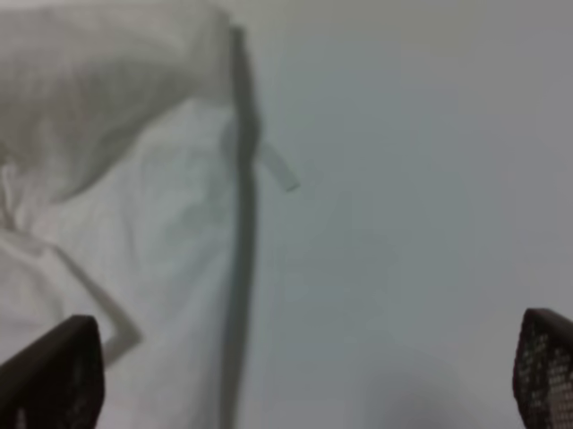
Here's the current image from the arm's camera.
Q1. Is the arm lined up on the cloth near x=98, y=180, give or take 40 mm? Yes or no?
A1. no

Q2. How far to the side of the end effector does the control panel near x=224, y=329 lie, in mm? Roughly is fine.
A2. control panel not visible

